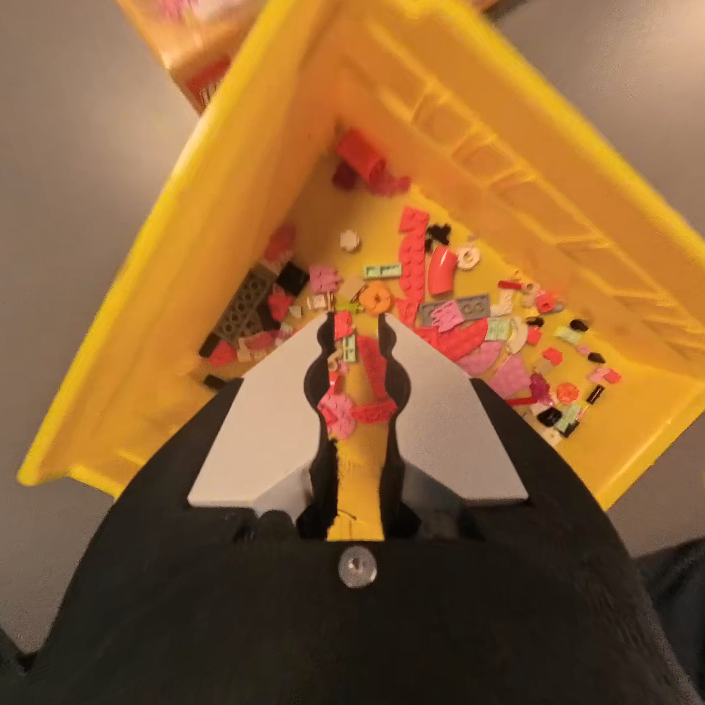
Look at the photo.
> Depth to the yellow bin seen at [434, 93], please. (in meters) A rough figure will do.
0.12m.
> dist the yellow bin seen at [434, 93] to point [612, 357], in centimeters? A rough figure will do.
22cm.
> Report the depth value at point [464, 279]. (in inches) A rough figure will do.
8in.
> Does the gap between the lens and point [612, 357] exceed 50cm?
Nope.
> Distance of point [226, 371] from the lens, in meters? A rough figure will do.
0.22m.
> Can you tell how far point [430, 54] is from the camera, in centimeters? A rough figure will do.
10cm.
